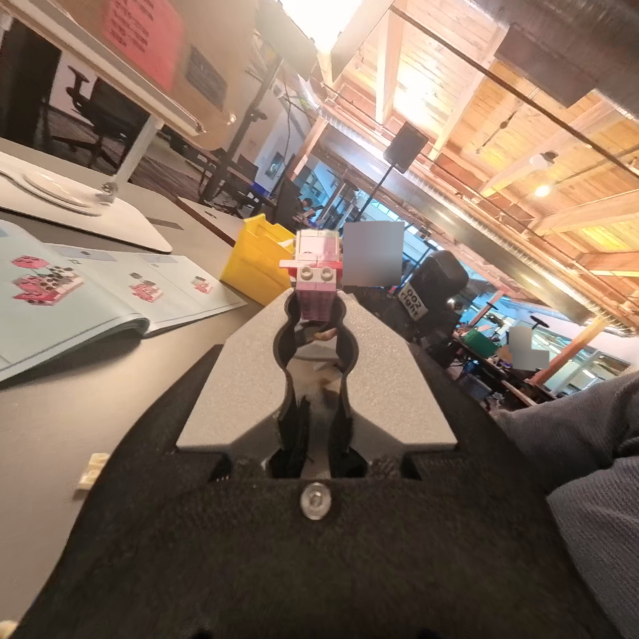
Range to the spot at pixel (x=605, y=97)?
Options: 877 mm | 1808 mm | 426 mm | 3727 mm
1808 mm

Could you figure out which of the spot at pixel (x=446, y=267) and the spot at pixel (x=34, y=151) is farther away?
Options: the spot at pixel (x=34, y=151) | the spot at pixel (x=446, y=267)
the spot at pixel (x=34, y=151)

distance from the spot at pixel (x=605, y=97) to the spot at pixel (x=446, y=267)?
Options: 1577 mm | 2796 mm | 4955 mm | 890 mm
2796 mm

Where along the depth axis is the spot at pixel (x=156, y=96), counting from the camera?
Options: 1140 mm | 593 mm | 308 mm
308 mm

Depth ordering question: the spot at pixel (x=261, y=252) in front of the spot at pixel (x=413, y=140) relative to the camera?
Options: No | Yes
Yes

Given 200 mm, is the spot at pixel (x=119, y=277) nearer the camera than that?
Options: No | Yes
No

